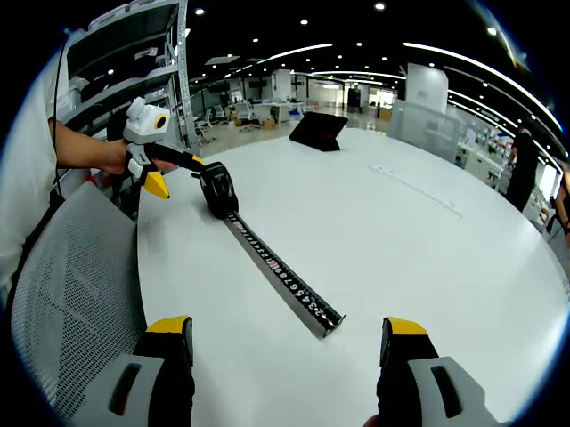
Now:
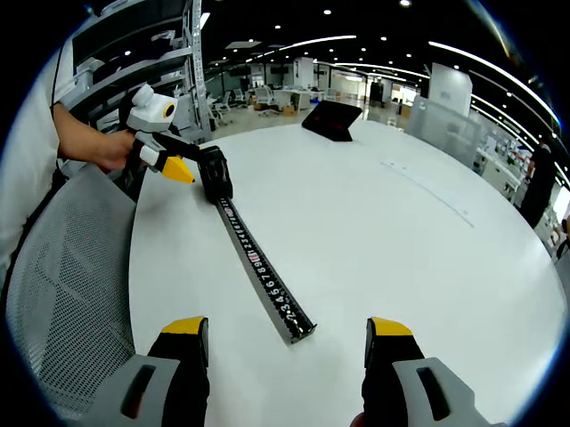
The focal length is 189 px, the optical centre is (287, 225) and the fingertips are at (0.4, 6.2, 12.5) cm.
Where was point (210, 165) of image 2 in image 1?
[216, 180]
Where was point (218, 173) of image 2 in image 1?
[225, 188]
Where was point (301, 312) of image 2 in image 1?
[328, 307]
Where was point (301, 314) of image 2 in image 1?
[328, 309]
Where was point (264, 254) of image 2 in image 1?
[282, 261]
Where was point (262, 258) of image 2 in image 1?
[281, 264]
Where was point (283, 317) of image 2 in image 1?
[313, 314]
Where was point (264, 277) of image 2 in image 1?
[287, 281]
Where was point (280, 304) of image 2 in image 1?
[307, 303]
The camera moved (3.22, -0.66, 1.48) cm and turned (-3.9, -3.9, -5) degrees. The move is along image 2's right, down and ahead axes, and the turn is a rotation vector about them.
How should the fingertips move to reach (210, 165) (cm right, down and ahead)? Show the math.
Match in image 1: (216, 180)
Lens distortion: too large to triangulate
Depth ≈ 27.1 cm
Right of the camera ≈ -12.3 cm
Down from the camera ≈ -9.6 cm
From the fingertips = (right, down, depth) − fingertips = (-12.3, -9.6, 27.1) − (0.4, 6.2, 12.5) = (-12.7, -15.8, 14.6) cm
Between the fingers? no
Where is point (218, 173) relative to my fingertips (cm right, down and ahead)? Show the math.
Match in image 1: (225, 188)
Lens distortion: too large to triangulate
Depth ≈ 27.7 cm
Right of the camera ≈ -11.0 cm
Down from the camera ≈ -8.3 cm
From the fingertips = (right, down, depth) − fingertips = (-11.0, -8.3, 27.7) − (0.4, 6.2, 12.5) = (-11.4, -14.5, 15.2) cm
Between the fingers? no
